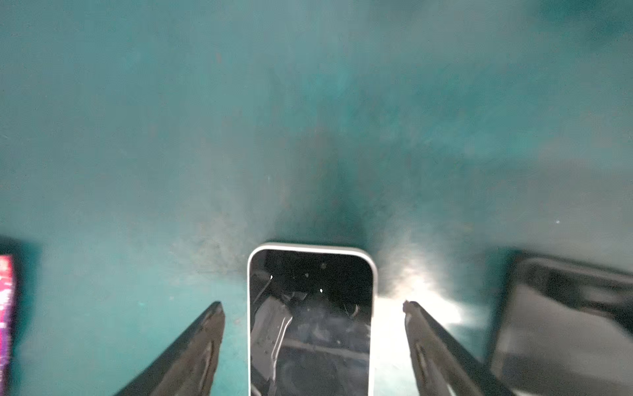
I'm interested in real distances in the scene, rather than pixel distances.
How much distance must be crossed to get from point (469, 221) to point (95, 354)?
0.255 m

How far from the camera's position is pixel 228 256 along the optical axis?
0.454 feet

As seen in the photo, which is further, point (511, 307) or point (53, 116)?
point (53, 116)

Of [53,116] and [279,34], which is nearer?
[279,34]

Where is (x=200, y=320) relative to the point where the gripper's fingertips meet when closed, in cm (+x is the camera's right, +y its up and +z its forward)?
(-4.0, 0.7, -1.4)

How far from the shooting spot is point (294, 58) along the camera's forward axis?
126 millimetres

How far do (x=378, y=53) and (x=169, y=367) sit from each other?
0.150 metres

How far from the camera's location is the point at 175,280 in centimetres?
14.3

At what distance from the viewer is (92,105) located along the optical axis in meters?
0.143

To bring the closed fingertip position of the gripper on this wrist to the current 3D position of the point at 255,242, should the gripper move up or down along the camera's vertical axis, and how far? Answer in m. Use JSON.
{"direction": "up", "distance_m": 0.021}

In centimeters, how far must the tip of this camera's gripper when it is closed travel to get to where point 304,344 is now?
5.2

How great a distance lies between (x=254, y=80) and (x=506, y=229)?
0.159m

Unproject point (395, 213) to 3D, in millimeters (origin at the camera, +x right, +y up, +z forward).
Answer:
(47, -12, 125)

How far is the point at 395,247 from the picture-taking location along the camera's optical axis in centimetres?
12.6

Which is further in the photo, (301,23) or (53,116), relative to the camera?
(53,116)

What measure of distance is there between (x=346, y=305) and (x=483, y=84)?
13.3 centimetres

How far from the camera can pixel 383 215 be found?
0.126 meters

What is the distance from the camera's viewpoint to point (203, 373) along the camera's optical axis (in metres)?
0.080

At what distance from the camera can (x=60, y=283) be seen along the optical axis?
0.504ft

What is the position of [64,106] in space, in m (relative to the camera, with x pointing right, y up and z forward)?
(-0.163, 0.051, 0.145)

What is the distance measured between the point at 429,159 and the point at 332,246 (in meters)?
0.070

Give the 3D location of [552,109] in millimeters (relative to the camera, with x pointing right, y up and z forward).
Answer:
(122, 38, 113)

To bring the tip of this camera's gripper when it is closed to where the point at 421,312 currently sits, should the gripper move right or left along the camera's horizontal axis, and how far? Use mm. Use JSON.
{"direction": "right", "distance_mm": 42}

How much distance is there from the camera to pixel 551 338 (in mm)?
115

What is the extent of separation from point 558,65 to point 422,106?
67mm
